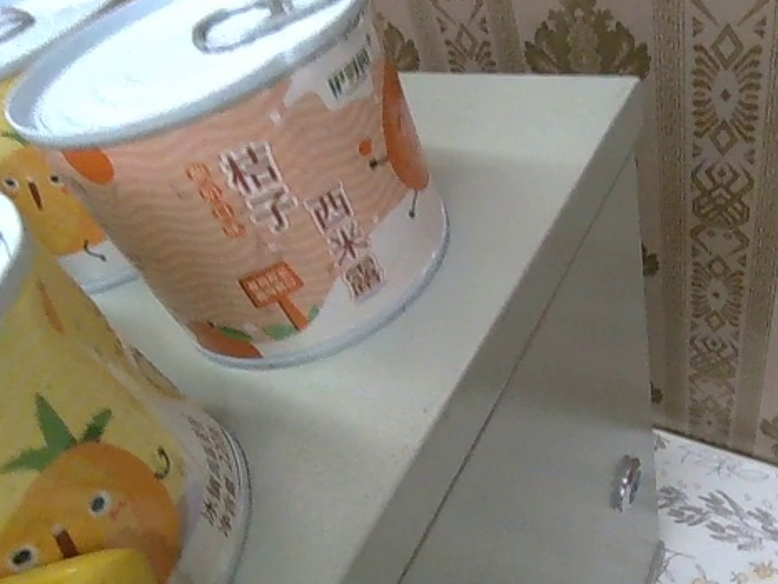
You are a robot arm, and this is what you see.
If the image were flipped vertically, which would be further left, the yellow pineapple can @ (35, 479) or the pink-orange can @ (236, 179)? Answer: The yellow pineapple can.
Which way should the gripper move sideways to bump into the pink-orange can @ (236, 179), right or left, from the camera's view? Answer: Left.
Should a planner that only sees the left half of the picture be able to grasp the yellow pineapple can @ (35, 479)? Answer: Yes.
